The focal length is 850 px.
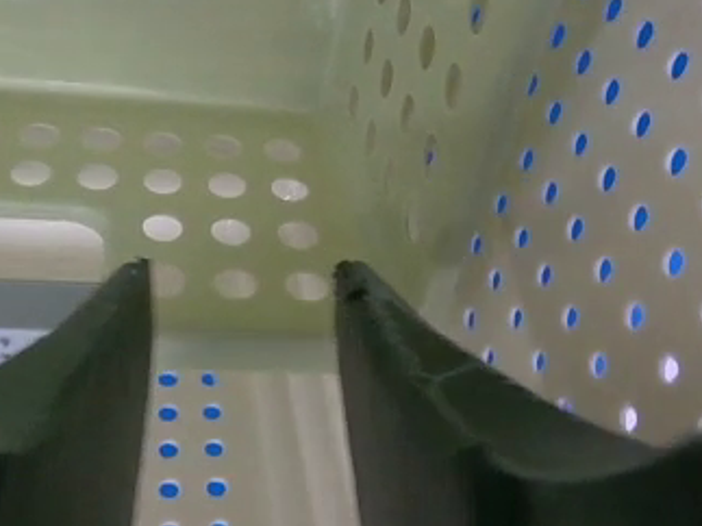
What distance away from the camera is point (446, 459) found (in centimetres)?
7.1

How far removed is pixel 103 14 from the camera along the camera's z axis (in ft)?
0.742

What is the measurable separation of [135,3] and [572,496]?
0.693 ft

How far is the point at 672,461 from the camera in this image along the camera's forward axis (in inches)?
1.45

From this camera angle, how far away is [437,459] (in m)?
0.069

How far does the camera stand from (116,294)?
0.396ft

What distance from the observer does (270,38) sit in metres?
0.240

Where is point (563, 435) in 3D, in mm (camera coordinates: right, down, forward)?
(18, 15, 78)

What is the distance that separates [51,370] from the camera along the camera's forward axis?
93mm

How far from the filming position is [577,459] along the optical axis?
0.236 ft

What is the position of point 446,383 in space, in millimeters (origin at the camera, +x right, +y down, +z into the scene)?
(10, 13, 94)

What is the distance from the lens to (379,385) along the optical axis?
0.093 meters

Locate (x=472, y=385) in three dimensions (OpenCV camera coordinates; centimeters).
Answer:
(1.3, 1.3, 9.4)
